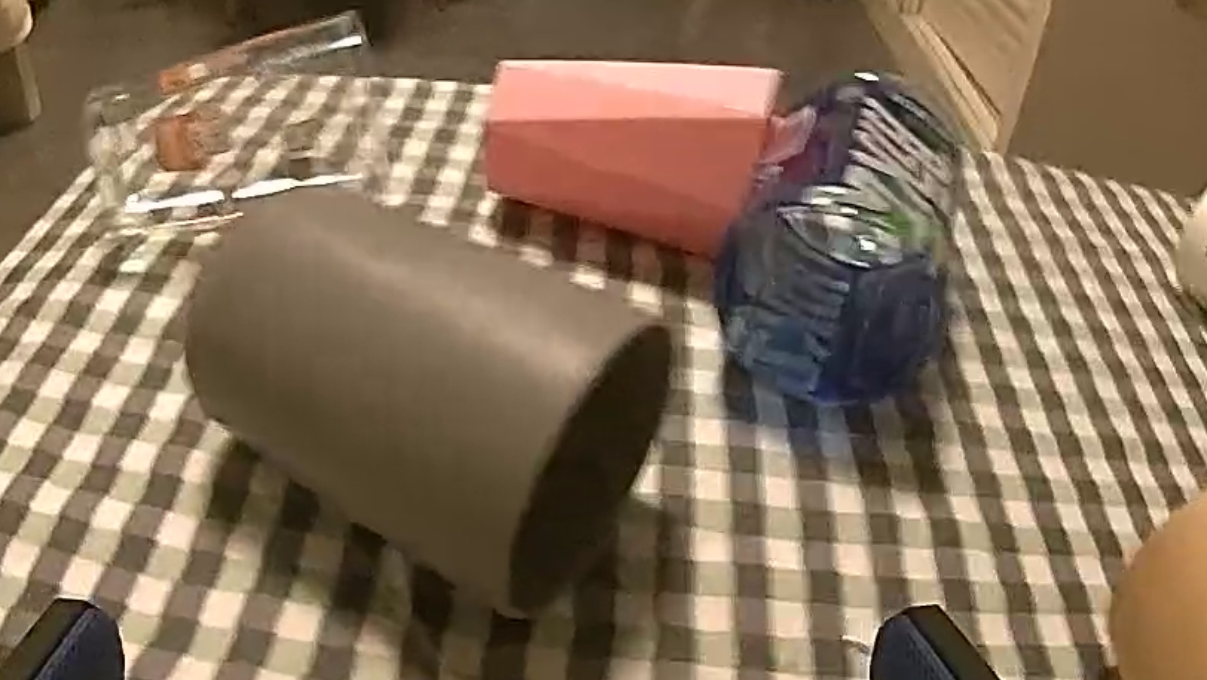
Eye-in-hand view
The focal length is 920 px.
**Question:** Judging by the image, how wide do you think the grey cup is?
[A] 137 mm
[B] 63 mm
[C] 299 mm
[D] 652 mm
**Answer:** [B] 63 mm

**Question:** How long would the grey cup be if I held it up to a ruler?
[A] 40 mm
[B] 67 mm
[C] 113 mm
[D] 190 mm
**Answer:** [C] 113 mm

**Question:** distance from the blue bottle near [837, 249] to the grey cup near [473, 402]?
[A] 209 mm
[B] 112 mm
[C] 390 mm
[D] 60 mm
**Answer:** [B] 112 mm

